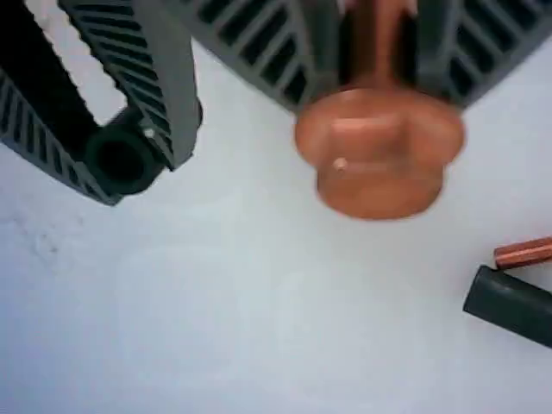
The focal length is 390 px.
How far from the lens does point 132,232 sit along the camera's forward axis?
30.0 cm

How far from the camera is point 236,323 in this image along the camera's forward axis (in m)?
0.302

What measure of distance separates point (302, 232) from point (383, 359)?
0.396 ft

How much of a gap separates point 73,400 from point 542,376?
378 millimetres

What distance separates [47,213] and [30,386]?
12.3cm

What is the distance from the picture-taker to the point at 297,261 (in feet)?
1.040

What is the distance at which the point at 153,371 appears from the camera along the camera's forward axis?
0.287 m

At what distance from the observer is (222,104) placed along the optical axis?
32.8 centimetres

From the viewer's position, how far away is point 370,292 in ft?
1.059

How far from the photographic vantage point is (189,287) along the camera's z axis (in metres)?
0.300

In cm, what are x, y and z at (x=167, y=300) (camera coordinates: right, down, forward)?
(-8.2, 7.1, 29.6)

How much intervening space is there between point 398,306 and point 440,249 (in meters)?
0.063

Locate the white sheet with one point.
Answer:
[259,328]

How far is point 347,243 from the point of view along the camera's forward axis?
1.071 ft

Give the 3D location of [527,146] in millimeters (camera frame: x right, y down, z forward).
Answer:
(224, -54, 348)
